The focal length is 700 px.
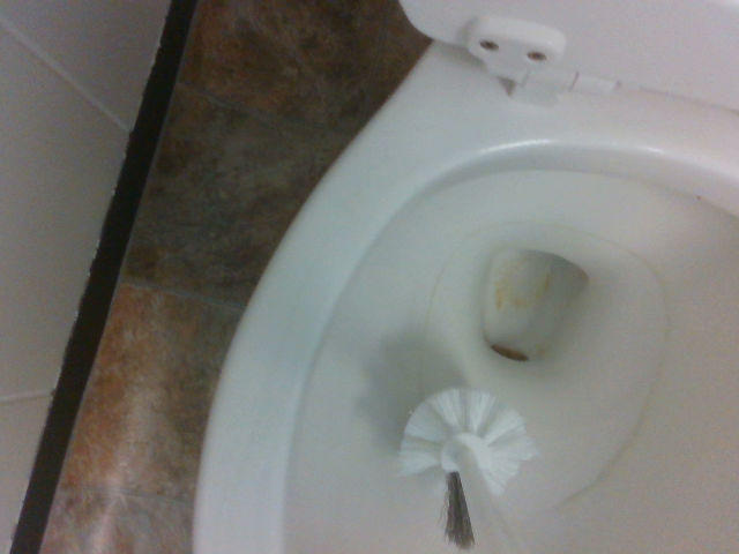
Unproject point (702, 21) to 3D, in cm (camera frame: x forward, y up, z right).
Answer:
(22.1, 7.8, 10.3)

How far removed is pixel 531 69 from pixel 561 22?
2.7 cm

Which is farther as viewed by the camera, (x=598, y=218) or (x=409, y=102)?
(x=598, y=218)

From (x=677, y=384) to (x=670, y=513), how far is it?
7.7 cm

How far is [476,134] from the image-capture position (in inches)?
11.15

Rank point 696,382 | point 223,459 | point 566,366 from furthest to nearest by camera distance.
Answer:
point 566,366 > point 696,382 > point 223,459

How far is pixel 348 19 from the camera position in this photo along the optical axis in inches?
22.28

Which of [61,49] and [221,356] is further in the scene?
[221,356]

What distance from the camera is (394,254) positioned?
0.340m

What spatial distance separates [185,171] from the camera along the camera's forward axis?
553mm

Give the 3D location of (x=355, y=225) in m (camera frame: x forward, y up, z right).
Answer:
(0.280, 0.019, -0.007)

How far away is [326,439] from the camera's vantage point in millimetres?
343

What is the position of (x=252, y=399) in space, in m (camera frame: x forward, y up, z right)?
(0.278, -0.051, -0.047)

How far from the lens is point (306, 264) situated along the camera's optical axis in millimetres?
278

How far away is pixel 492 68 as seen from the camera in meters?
0.258

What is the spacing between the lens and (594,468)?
1.457 ft

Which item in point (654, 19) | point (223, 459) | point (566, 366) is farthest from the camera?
point (566, 366)

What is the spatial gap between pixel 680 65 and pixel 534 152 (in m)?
0.066

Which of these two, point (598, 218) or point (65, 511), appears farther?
point (65, 511)

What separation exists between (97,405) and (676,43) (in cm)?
47.9

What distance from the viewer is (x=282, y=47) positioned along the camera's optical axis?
56.3cm

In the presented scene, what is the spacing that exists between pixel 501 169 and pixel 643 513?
24.1 cm

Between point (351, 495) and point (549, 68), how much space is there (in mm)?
234
